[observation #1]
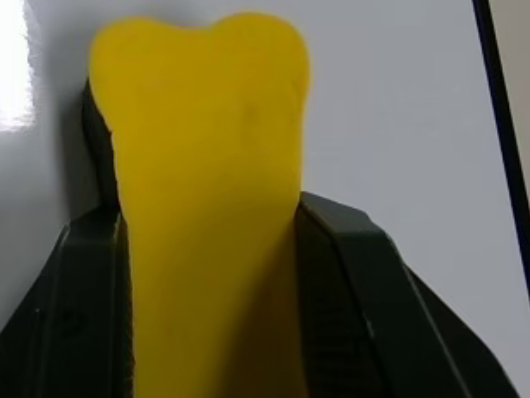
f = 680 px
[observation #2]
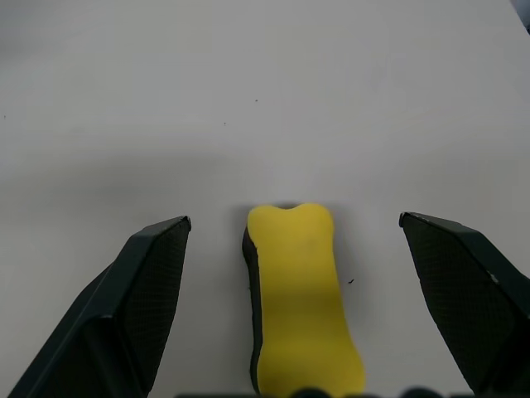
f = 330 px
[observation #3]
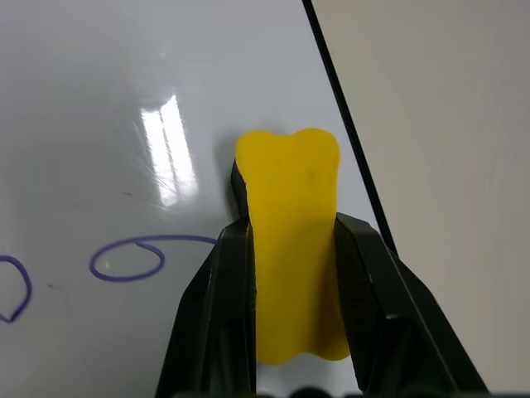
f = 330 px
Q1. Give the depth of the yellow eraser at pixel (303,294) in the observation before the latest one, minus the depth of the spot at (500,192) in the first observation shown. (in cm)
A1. -2

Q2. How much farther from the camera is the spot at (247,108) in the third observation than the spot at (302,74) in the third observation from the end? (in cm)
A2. 3

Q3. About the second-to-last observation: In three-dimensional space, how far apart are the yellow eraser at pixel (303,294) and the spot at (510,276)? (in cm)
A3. 7

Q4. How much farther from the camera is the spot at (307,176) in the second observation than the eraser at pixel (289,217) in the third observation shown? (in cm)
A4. 7

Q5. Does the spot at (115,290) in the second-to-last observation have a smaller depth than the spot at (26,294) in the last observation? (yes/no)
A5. yes

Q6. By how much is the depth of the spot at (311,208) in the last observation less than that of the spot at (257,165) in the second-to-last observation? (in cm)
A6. 7

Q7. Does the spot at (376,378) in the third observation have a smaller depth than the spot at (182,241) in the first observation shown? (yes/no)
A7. yes

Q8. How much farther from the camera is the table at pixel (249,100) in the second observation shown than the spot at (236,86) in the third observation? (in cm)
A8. 5

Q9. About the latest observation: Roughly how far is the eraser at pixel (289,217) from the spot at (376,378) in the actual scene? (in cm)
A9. 4

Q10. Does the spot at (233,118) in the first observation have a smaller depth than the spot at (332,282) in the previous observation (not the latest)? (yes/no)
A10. yes

